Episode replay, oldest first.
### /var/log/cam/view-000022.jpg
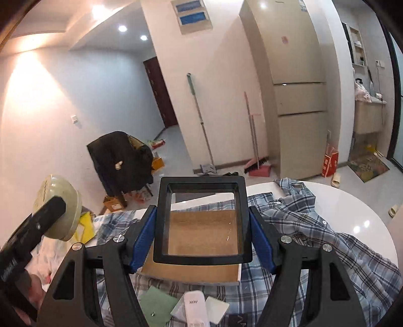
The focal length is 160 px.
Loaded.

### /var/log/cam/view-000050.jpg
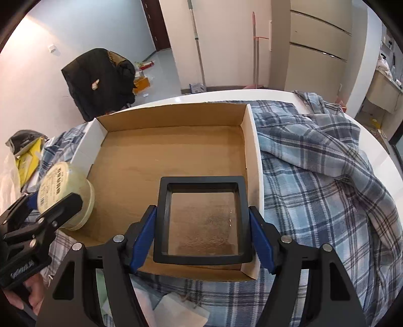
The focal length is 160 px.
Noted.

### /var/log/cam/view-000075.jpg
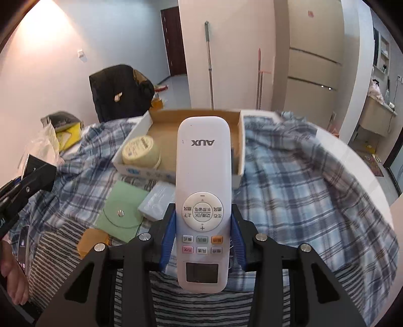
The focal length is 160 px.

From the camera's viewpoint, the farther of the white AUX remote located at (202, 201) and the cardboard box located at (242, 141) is the cardboard box.
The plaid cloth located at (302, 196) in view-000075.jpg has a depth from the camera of 9 in.
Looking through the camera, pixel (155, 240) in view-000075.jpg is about 3 in away.
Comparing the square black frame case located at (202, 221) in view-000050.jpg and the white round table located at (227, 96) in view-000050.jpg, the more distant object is the white round table.
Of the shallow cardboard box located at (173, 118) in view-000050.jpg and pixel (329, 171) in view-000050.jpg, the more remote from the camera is the shallow cardboard box located at (173, 118) in view-000050.jpg.
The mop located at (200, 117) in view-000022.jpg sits 63 in from the camera.
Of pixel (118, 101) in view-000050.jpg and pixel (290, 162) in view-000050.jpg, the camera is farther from pixel (118, 101) in view-000050.jpg.
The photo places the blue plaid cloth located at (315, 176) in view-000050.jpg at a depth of 6 in.
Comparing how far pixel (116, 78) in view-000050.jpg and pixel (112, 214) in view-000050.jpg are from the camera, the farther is pixel (116, 78) in view-000050.jpg.
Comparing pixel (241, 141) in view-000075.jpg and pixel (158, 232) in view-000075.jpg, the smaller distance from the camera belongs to pixel (158, 232) in view-000075.jpg.
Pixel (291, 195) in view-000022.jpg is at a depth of 14 in.
